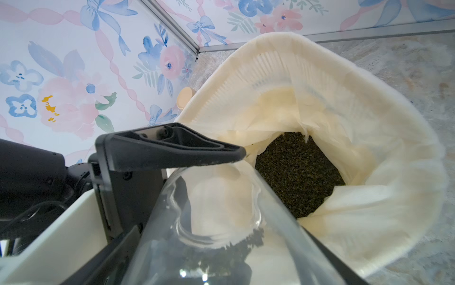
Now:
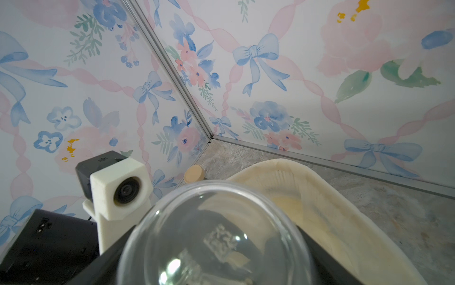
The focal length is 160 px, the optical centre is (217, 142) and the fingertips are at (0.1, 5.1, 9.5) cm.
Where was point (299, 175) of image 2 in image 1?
[284, 49]
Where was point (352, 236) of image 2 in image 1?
[347, 103]
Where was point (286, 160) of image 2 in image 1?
[266, 35]
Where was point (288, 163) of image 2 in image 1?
[268, 38]
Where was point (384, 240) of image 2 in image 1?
[379, 90]
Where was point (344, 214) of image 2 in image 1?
[337, 78]
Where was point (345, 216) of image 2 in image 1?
[338, 80]
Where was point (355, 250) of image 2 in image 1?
[350, 118]
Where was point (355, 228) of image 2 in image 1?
[349, 92]
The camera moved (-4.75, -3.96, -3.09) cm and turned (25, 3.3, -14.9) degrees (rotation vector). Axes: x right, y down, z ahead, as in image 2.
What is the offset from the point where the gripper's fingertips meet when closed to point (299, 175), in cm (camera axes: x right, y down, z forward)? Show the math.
Same point in image 1: (284, 49)
Lens distortion: small, but non-square pixels can throw off triangulation
Depth: about 26.0 cm
Right of the camera: about 13.4 cm
Down from the camera: about 5.0 cm
From the fingertips = (right, down, depth) - fingertips = (13.4, 5.0, 26.0) - (0.1, 5.1, 9.5) = (13.3, -0.1, 16.5) cm
Between the fingers? no
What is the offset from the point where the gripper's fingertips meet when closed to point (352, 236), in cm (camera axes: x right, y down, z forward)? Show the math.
Same point in image 1: (347, 103)
Lens distortion: small, but non-square pixels can throw off triangulation
Depth: about 20.7 cm
Right of the camera: about 17.7 cm
Down from the camera: about 11.4 cm
From the fingertips = (right, down, depth) - fingertips = (17.7, 11.4, 20.7) - (0.1, 5.1, 9.5) = (17.6, 6.3, 11.2) cm
Between the fingers? no
